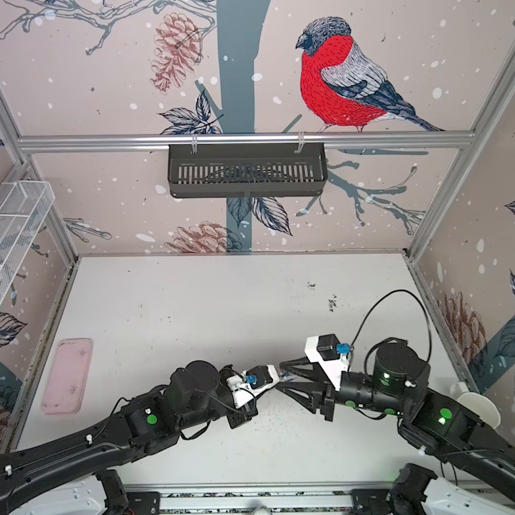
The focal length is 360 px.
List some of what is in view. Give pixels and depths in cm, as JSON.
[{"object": "pink rectangular tray", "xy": [64, 392], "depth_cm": 90.3}, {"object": "dark grey hanging shelf basket", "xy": [194, 170], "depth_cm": 97.3}]
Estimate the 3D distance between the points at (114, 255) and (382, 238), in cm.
95.0
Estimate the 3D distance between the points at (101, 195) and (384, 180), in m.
0.871
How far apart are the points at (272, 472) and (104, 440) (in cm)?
45.5
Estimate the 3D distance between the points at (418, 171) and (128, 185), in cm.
86.8
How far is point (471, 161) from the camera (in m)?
0.984
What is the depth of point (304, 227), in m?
1.223
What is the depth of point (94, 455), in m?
0.488
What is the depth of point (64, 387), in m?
0.913
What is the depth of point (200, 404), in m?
0.554
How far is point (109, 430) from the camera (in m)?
0.516
